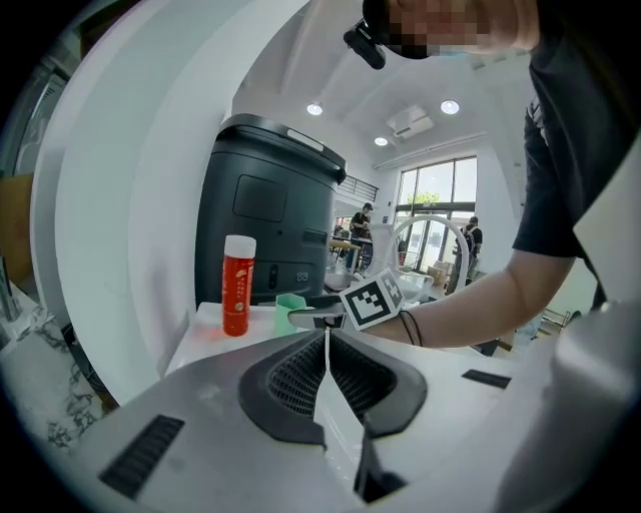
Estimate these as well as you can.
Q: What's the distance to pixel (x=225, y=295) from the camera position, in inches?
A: 10.3
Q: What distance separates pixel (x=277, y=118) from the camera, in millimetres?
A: 4229
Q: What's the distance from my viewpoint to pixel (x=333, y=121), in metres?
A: 4.719
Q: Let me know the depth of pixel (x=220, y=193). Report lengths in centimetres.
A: 36.5
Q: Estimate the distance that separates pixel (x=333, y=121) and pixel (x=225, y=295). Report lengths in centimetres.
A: 694.6
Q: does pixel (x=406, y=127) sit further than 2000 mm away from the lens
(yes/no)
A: Yes
